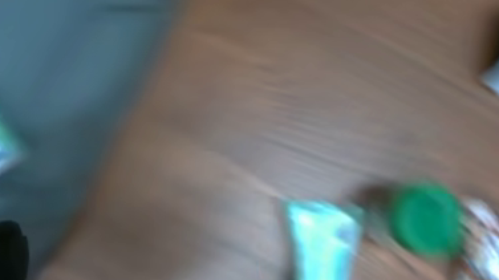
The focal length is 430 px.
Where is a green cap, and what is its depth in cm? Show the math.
Pixel: (425, 212)
Opposite edges: (389, 220), (461, 220)
Size in the image = 461 - 389 = 72 px
Real size ≈ 6.7 cm
Depth = focal length * real size / size in the image = 430 * 6.7 / 72 = 40.0 cm
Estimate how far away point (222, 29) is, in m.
0.493
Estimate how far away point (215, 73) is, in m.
0.479
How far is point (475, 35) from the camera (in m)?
0.543
